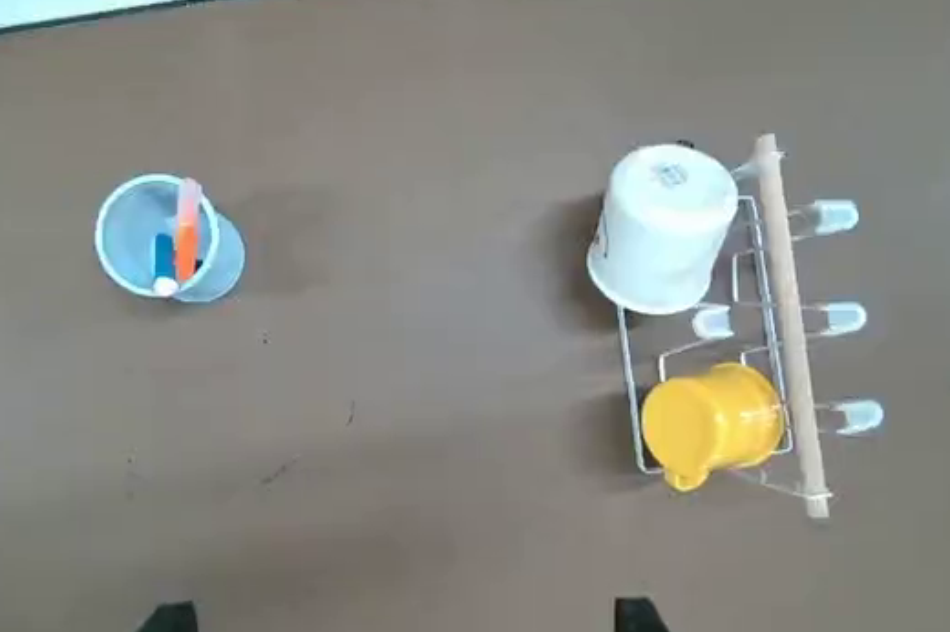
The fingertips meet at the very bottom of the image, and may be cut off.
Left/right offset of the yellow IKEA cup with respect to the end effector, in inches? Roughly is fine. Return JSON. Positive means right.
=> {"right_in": 7}
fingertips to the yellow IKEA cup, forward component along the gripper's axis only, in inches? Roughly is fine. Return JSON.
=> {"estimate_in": 12}
